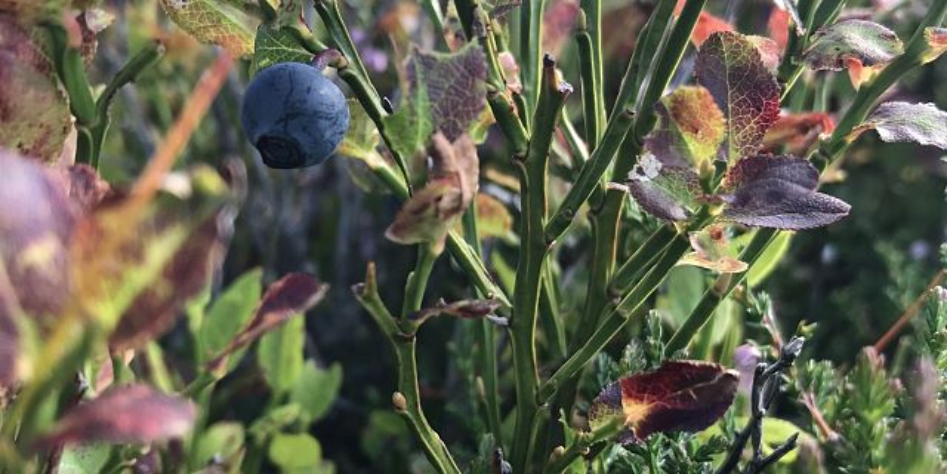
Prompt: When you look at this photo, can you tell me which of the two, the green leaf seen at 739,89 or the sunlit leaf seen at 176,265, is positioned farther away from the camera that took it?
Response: green leaf

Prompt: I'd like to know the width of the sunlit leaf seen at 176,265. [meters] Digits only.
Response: 0.008

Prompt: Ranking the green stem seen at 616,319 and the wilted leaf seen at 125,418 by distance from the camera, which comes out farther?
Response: green stem

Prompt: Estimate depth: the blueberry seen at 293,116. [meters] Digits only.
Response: 0.127

